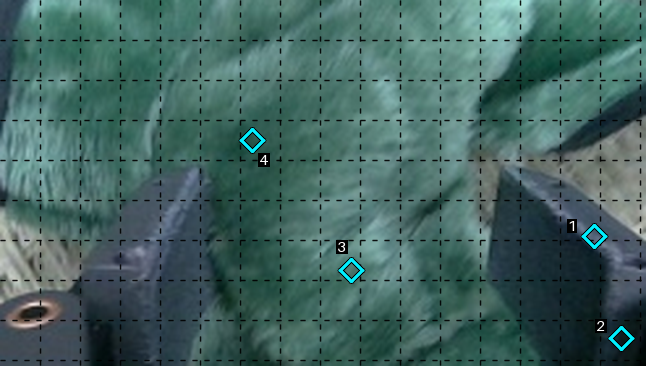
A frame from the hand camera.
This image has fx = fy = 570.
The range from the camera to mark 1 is 7.4 cm.
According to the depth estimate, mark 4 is 10.0 cm from the camera.
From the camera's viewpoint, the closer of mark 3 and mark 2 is mark 2.
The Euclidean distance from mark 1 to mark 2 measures 1.3 cm.
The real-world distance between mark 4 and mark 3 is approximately 2.9 cm.
